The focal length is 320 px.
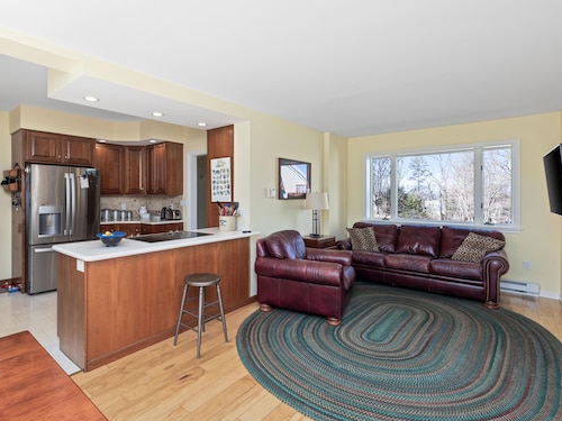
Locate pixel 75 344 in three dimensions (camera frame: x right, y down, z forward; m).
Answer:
(-1.60, 1.04, 2.40)

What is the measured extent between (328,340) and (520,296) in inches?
118

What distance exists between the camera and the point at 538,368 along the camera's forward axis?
2.60 meters

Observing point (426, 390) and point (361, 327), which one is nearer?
point (426, 390)

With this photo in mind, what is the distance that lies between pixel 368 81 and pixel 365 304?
96.3 inches

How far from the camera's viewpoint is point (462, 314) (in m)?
3.65

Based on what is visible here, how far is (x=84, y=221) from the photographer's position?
4472 millimetres

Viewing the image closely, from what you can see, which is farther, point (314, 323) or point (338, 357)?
point (314, 323)

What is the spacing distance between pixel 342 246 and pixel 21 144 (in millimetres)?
4641

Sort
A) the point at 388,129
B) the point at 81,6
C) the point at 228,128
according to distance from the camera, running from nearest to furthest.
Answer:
the point at 81,6 < the point at 228,128 < the point at 388,129

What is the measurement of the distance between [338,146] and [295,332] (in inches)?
138

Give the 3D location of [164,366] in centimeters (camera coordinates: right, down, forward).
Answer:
(-89, 119, 241)

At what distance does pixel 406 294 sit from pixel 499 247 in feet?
4.06

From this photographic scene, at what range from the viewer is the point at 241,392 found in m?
2.15

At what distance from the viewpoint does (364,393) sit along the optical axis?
220 centimetres

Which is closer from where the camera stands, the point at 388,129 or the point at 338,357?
the point at 338,357

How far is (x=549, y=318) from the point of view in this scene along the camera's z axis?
3646 mm

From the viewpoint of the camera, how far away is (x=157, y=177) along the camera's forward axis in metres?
5.27

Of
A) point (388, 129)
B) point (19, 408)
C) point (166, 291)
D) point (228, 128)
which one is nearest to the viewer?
point (19, 408)

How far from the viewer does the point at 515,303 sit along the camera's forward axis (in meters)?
4.12

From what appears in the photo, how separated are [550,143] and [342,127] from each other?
8.42ft

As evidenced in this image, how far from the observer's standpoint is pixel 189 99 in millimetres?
3056

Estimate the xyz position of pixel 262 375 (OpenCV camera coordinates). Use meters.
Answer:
(-0.14, 1.19, 2.35)
